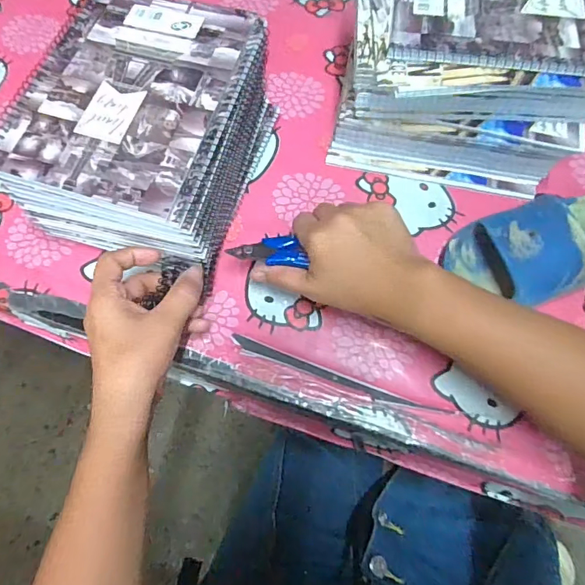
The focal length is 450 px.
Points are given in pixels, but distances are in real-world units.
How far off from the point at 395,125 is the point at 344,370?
0.720 feet

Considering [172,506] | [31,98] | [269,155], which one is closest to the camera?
[31,98]

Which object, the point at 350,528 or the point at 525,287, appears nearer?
the point at 525,287

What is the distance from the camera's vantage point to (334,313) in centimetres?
40.1

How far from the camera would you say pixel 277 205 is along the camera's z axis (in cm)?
42.8

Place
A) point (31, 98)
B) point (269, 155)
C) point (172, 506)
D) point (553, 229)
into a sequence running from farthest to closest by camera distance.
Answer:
point (172, 506), point (269, 155), point (553, 229), point (31, 98)

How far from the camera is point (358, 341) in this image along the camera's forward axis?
1.282 feet

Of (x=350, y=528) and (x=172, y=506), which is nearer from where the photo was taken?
(x=350, y=528)

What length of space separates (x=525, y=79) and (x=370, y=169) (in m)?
0.147

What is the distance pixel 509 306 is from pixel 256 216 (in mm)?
226

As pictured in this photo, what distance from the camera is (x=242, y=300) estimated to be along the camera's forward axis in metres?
0.399

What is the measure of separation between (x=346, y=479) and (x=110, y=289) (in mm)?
331

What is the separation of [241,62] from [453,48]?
0.534ft

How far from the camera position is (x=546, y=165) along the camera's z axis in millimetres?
414

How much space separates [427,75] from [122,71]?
236mm

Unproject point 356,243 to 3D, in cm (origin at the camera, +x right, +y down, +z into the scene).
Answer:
(4.5, -3.6, 32.6)

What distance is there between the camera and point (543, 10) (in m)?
0.358

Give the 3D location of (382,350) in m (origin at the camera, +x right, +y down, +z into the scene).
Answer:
(0.074, 0.047, 0.388)

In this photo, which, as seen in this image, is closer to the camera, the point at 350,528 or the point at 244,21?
the point at 244,21

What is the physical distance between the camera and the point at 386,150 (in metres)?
0.432

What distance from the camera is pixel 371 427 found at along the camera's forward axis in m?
0.367

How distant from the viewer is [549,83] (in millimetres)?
344

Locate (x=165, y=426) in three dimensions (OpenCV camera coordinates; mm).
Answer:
(-330, 341, 1187)
